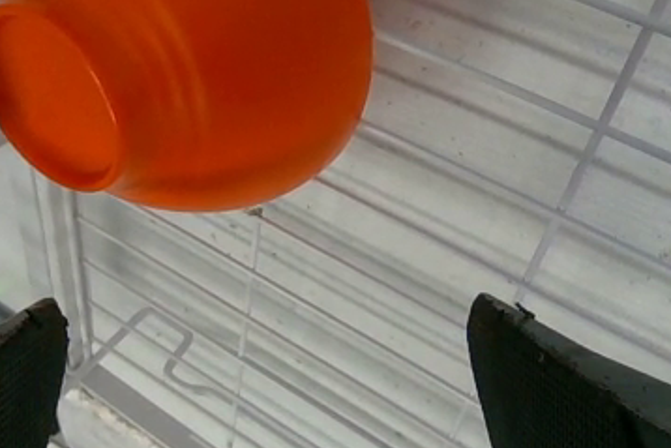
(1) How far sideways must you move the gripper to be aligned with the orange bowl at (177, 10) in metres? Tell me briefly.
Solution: 0.019 meters left, more or less.
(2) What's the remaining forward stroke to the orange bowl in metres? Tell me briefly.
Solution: Approximately 0.047 meters.
